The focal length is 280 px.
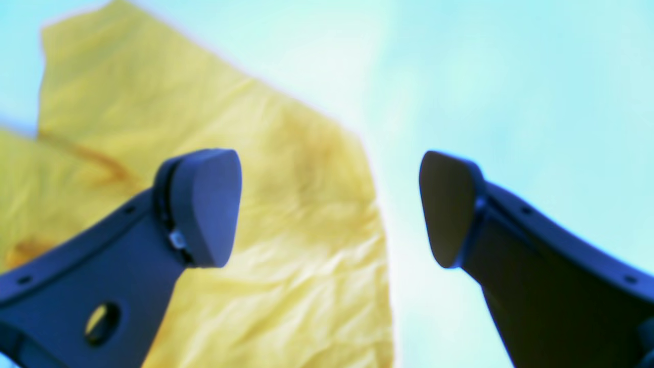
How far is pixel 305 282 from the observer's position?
0.616 feet

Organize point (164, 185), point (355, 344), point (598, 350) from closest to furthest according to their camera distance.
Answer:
point (598, 350), point (164, 185), point (355, 344)

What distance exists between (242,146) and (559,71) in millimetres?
228

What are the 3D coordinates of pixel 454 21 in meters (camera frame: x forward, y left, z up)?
(0.197, -0.090, 0.115)

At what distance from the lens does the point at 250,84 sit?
19.5 cm

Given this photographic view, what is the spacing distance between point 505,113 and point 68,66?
1.010ft

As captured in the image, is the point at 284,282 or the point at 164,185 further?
the point at 284,282

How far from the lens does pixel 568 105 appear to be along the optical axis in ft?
0.634

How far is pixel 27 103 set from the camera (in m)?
0.193

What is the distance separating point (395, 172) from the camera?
192 millimetres

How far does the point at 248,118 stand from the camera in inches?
7.63

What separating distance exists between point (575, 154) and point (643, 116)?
0.058 m

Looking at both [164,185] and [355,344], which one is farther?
[355,344]

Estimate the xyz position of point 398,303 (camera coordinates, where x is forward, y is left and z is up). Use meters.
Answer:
(0.188, -0.048, -0.080)

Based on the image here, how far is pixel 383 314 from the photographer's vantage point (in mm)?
187

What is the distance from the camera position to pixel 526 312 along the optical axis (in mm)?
60

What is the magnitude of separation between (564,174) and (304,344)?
0.693ft

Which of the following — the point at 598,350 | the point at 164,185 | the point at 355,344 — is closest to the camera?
the point at 598,350

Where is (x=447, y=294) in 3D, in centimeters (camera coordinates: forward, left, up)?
(18.8, -8.1, -7.4)

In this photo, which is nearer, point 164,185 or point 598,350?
point 598,350

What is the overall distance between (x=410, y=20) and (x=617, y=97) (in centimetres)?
15.5

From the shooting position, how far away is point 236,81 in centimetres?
19.5

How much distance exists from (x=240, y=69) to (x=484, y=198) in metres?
0.181
